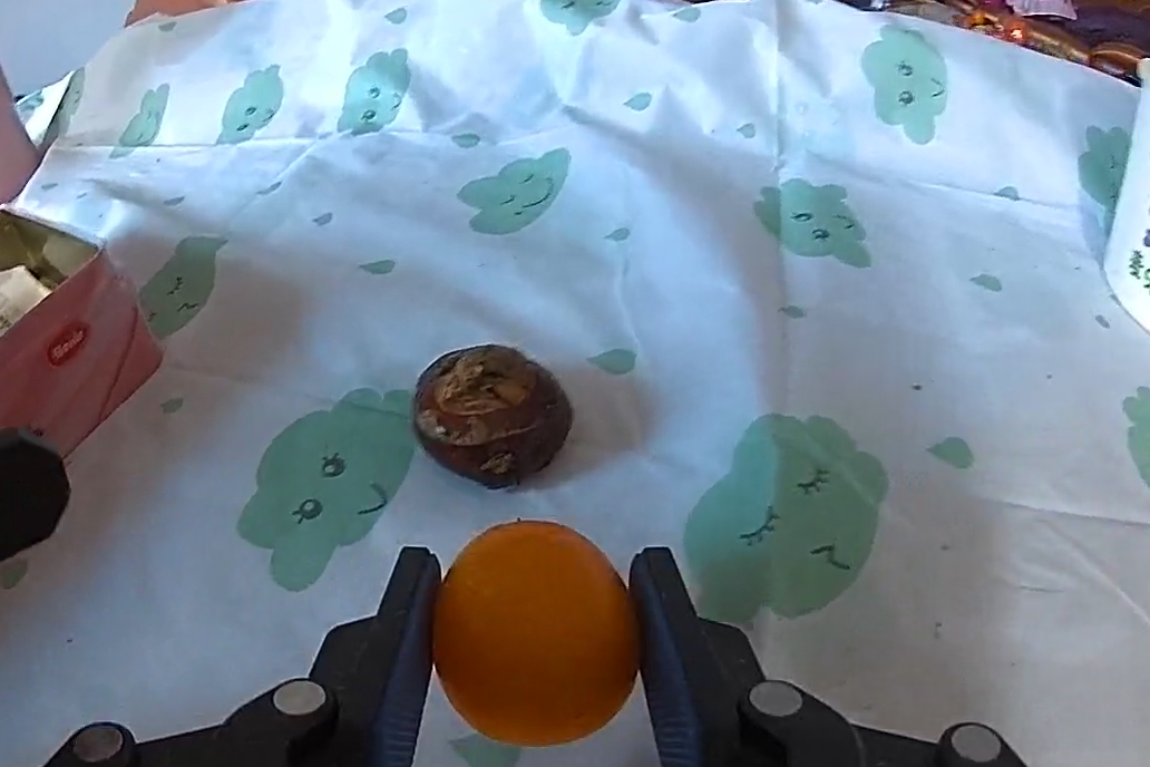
**If y grows downward from the top of the photo, does the orange at (536,637) have a bigger y than the dark brown fruit at (487,410)?**
yes

**In 'the dark brown fruit at (487,410) is ___ the camera than the orange at (536,637)', which phrase, closer to or farther from, would make the sentence wrong?**
closer to

